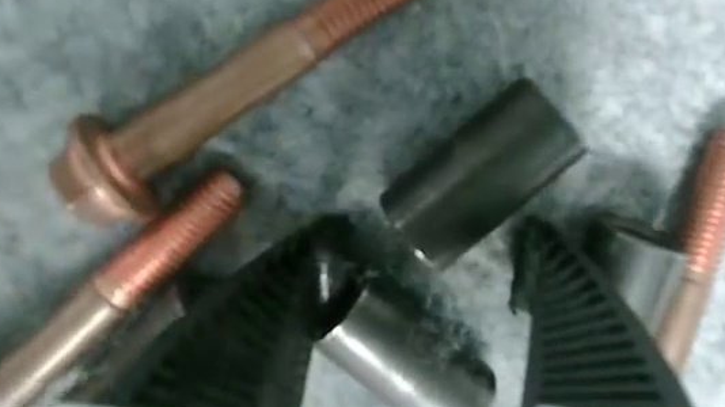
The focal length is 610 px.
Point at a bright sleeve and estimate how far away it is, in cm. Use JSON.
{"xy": [405, 360], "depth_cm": 10.9}
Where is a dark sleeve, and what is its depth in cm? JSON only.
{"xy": [486, 170], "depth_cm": 10.2}
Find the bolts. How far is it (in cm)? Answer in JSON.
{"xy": [249, 76], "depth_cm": 9.5}
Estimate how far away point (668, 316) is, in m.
0.116
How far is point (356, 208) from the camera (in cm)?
11.4
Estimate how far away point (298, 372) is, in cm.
10.6
